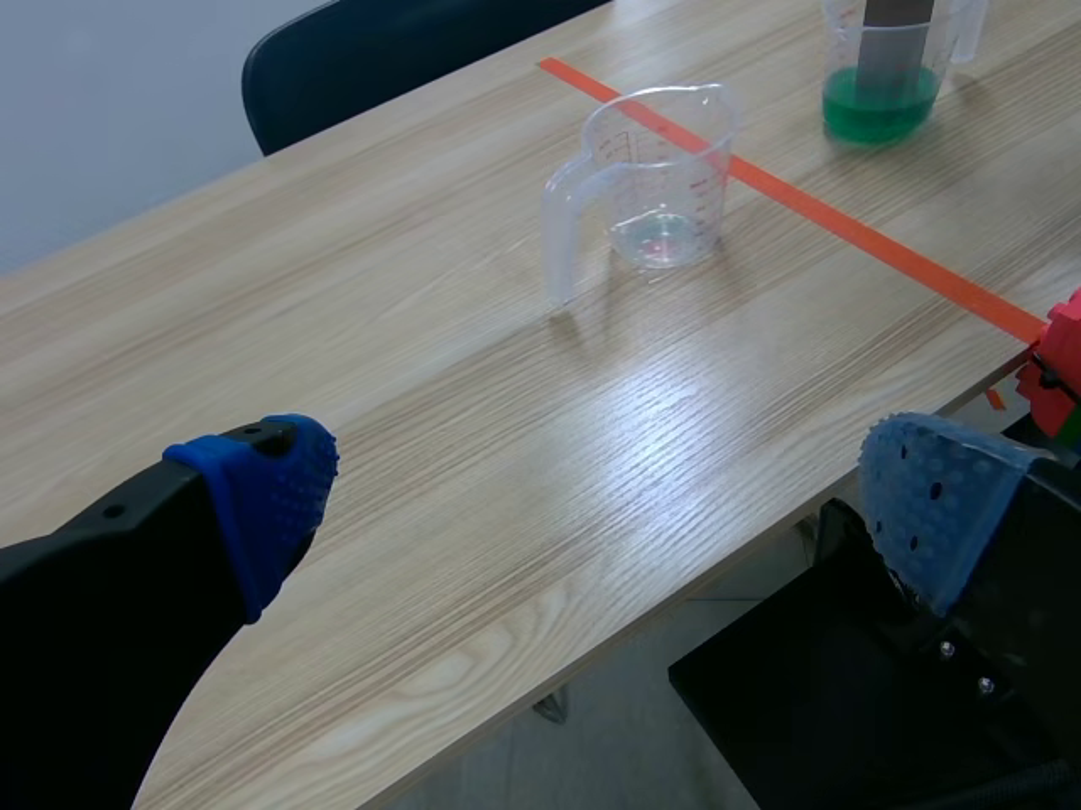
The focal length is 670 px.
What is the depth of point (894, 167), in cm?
46.2
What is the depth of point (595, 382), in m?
0.390
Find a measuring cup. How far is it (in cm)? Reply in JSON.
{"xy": [659, 189], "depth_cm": 38.6}
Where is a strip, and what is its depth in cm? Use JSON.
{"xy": [970, 296], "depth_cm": 37.8}
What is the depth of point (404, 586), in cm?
33.0
